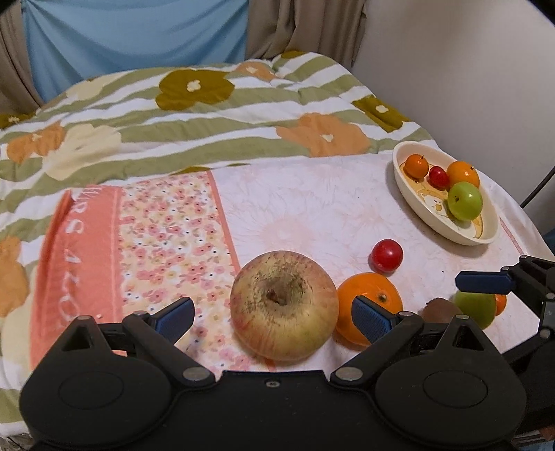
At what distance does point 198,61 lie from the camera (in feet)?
3.645

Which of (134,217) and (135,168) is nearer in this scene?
(134,217)

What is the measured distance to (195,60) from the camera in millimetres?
1099

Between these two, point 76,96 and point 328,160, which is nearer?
point 328,160

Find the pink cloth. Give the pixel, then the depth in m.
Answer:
[312, 198], 0.289 m

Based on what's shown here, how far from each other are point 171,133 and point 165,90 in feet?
0.876

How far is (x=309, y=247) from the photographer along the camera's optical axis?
249 millimetres

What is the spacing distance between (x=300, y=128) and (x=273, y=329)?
69.0 centimetres

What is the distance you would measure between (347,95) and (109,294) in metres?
1.087

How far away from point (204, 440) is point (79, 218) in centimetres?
26.8

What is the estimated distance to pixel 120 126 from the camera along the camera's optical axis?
60.5 cm

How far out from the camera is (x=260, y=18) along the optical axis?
88.2cm

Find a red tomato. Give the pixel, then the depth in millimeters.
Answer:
(387,255), 228 millimeters

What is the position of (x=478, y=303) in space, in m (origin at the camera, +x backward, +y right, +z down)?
(-0.183, 0.196, 0.059)

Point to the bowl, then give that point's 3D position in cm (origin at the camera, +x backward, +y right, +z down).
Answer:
(421,208), at (-26.8, 17.6, -3.9)

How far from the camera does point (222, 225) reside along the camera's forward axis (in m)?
0.250

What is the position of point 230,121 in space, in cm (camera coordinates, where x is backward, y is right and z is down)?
(-67.7, -12.1, -34.3)

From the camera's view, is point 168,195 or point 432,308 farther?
point 168,195

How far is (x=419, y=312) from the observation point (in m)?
0.219

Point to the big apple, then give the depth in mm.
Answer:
(283, 305), 149 mm

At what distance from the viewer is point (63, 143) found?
1.809 ft
